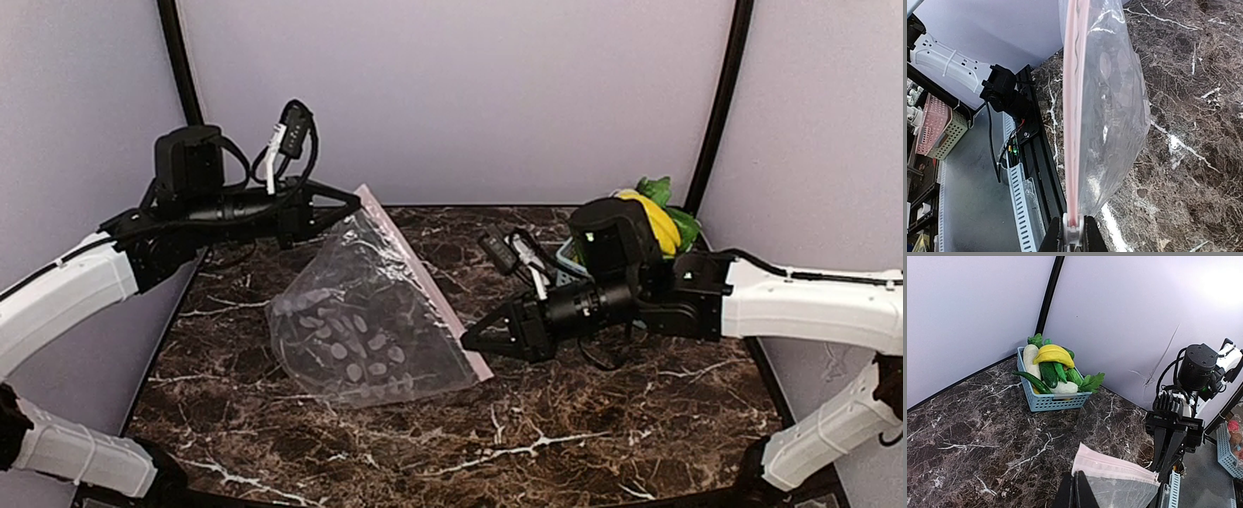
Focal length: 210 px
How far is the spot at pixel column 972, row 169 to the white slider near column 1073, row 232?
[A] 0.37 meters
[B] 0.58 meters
[B] 0.58 meters
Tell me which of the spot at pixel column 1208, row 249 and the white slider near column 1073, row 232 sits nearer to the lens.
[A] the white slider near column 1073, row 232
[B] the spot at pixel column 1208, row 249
[A] the white slider near column 1073, row 232
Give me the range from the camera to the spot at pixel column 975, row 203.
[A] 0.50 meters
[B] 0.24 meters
[A] 0.50 meters
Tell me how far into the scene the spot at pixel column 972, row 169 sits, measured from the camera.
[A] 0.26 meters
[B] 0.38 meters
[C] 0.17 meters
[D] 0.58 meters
[D] 0.58 meters
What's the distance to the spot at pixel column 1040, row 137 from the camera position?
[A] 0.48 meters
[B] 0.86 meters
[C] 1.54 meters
[A] 0.48 meters
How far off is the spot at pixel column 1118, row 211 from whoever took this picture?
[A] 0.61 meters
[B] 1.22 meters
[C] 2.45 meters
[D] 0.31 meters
[D] 0.31 meters
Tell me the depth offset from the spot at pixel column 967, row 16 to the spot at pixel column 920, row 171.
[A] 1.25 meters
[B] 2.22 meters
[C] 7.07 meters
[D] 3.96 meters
[B] 2.22 meters
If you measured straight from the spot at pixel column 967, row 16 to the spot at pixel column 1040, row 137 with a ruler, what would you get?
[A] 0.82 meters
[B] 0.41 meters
[B] 0.41 meters
